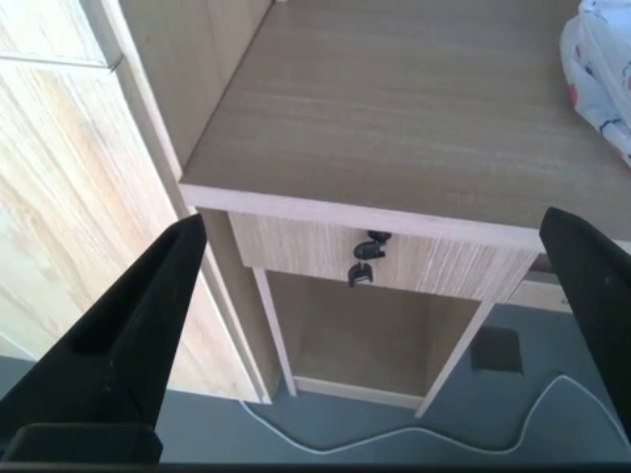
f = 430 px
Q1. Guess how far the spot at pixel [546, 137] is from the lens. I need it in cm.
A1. Around 40.7 cm.

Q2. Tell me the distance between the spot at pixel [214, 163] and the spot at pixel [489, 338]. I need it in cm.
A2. That's roughly 91.5 cm.

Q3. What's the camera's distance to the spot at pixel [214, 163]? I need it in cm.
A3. Looks like 39.1 cm.

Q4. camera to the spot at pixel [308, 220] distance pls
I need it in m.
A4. 0.378 m, roughly.

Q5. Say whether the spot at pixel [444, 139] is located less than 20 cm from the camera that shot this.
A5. no

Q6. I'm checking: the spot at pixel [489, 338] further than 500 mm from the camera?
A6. yes

